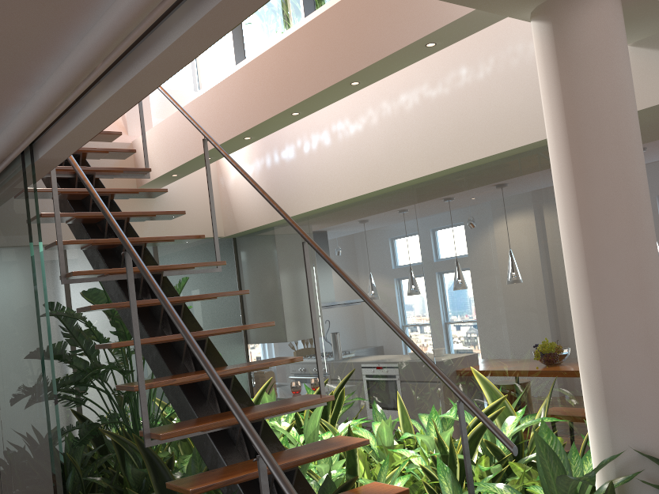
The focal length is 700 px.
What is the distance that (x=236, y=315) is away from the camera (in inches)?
251

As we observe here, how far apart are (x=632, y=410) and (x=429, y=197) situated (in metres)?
2.26

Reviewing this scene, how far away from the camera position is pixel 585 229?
2.49 meters

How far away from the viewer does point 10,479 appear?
3.22 meters

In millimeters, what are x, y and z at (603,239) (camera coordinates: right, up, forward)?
(965, 28, 2452)

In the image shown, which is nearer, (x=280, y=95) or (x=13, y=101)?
(x=13, y=101)

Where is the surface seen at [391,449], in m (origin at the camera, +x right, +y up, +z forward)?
(0.34, -1.11, 3.83)

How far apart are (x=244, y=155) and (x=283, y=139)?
0.60 m

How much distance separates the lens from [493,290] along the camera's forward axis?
4069mm

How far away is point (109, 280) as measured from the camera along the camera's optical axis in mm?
3333

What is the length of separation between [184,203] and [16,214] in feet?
10.7

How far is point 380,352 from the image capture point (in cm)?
490

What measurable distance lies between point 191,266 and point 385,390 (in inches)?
77.7

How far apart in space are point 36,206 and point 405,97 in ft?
7.86

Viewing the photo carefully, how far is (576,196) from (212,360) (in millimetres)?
1677

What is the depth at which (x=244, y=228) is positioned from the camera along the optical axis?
6.01m

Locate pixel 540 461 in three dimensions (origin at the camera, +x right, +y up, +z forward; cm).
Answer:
(75, -76, 244)

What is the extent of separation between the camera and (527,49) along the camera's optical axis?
11.9ft

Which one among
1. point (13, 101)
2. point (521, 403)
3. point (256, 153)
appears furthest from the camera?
point (256, 153)

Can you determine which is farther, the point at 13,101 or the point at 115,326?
the point at 115,326

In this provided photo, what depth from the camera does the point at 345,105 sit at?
15.9 ft

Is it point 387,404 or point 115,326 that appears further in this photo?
point 387,404

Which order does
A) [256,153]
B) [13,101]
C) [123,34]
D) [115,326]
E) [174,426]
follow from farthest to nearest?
[256,153], [115,326], [174,426], [13,101], [123,34]
